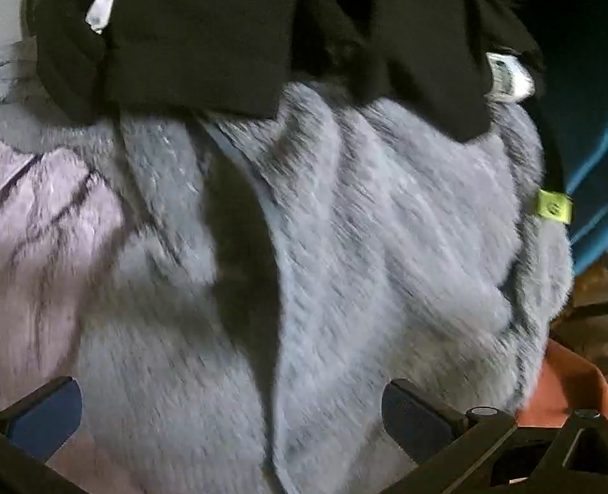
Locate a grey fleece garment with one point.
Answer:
[357,262]

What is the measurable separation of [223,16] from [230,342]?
6.72 inches

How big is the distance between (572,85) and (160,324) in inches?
15.17

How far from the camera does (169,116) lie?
25.4cm

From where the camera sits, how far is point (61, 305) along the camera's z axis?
0.846 ft

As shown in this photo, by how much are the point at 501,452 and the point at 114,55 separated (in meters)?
0.243

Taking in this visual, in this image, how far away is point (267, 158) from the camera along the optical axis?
22.3cm

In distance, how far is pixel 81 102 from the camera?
25.3cm

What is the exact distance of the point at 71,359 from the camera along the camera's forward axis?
0.258 m

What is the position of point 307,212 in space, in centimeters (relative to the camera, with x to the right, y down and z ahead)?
(0.2, -1.7, 22.9)

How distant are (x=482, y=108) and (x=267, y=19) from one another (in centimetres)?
13.0

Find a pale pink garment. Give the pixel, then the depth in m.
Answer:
[7,243], 0.271 m

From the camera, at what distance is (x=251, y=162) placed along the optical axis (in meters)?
0.221

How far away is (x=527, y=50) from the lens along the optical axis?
0.266 metres

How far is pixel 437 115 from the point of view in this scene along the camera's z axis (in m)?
0.246

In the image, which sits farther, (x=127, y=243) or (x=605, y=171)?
(x=605, y=171)

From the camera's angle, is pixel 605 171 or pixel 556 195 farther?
pixel 605 171

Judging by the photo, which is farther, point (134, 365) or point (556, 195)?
point (556, 195)

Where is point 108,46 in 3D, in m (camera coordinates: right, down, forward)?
(-0.102, -0.110, 0.226)
